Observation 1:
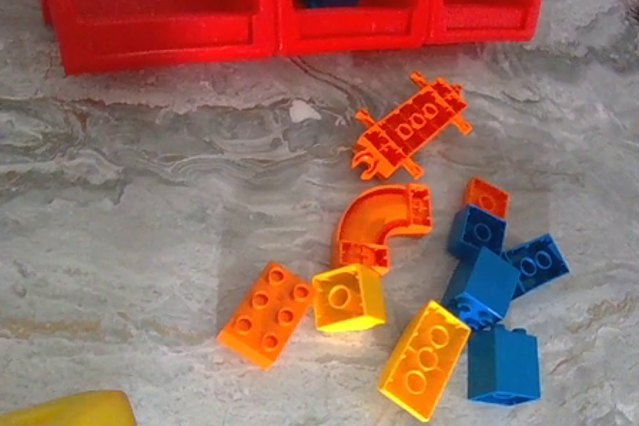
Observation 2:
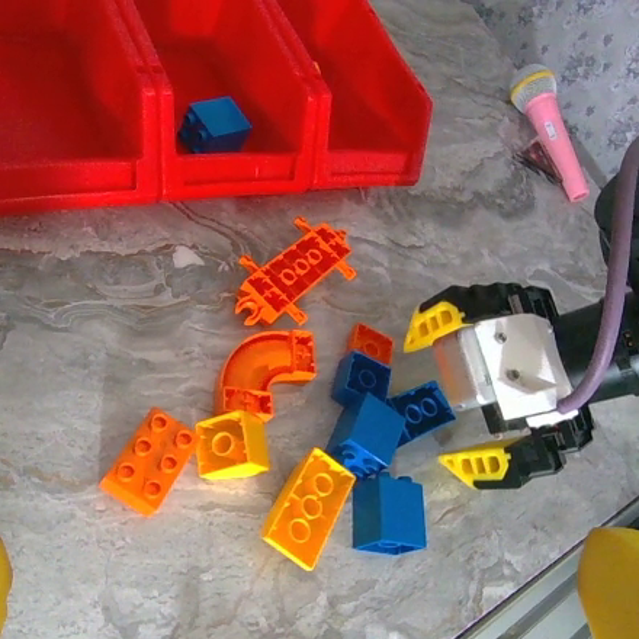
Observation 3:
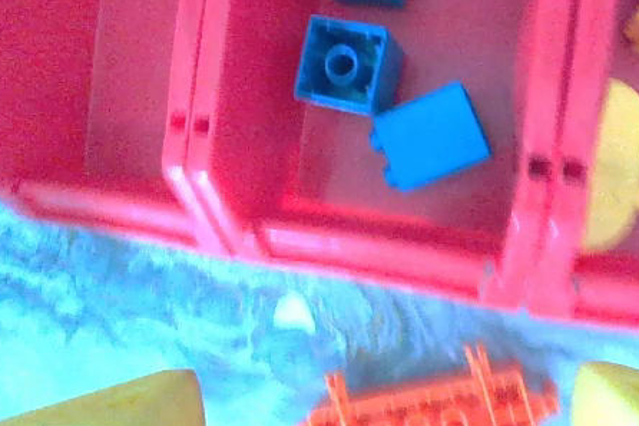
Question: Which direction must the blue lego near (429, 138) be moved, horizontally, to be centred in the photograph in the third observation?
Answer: left

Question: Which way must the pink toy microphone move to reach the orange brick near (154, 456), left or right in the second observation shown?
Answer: left

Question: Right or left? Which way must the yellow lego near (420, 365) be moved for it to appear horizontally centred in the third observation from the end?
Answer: left

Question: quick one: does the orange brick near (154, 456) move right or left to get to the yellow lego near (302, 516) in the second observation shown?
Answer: right

